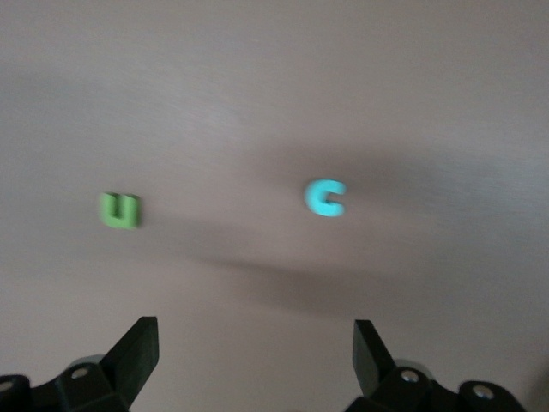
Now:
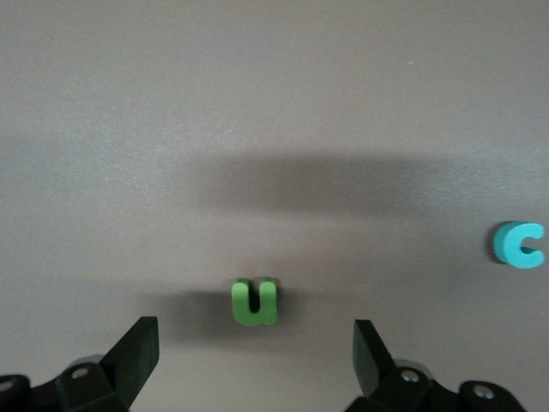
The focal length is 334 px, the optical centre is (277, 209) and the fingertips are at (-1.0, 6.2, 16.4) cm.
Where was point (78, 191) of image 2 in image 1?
out of view
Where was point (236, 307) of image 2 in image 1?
[103, 212]
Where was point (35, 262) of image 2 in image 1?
out of view
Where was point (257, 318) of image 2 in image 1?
[120, 223]
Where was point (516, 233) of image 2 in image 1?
[322, 187]
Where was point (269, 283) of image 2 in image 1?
[132, 199]
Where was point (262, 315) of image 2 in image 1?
[123, 221]
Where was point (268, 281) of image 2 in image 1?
[131, 197]
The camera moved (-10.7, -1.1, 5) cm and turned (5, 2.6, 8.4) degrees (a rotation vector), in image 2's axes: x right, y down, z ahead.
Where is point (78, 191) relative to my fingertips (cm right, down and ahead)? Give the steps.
Match in image 1: out of view, so can't triangulate
Depth by eye ≈ 17.5 cm
Right of the camera = (x − centre x) × depth ÷ focal length = (78 − 277) × 17.5 ÷ 334 = -10.4 cm
Down from the camera = (y − centre y) × depth ÷ focal length = (191 − 209) × 17.5 ÷ 334 = -0.9 cm
Offset = (right, down, depth) − fingertips = (-10.4, -0.9, 17.5) − (-1.0, 6.2, 16.4) = (-9.4, -7.1, 1.1) cm
If I closed now, would that point be between the fingertips? no
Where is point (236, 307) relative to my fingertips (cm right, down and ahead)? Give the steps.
Match in image 1: (103, 212)
Lens distortion: small
With the camera's turn undone = (103, 212) rotated by (-5, -2.6, -8.4) degrees = (86, 269)
Shift in x = 86 − 236 = -150 px
Pixels from centre = 86 − 277 = -191 px
Depth = (focal length × move right − pixels from centre × move ahead) ÷ shift = (334 × (-10.7) − (-191) × 5) ÷ (-150) = (-3573.8 − (-955)) ÷ (-150) = -2618.8 ÷ (-150) = 17.5 cm
Right of the camera = (x − centre x) × depth ÷ focal length = (236 − 277) × 17.5 ÷ 334 = -2.1 cm
Down from the camera = (y − centre y) × depth ÷ focal length = (307 − 209) × 17.5 ÷ 334 = 5.1 cm
Offset = (right, down, depth) − fingertips = (-2.1, 5.1, 17.5) − (-1.0, 6.2, 16.4) = (-1.1, -1.1, 1.1) cm
If I closed now, would that point be between the fingertips? maybe
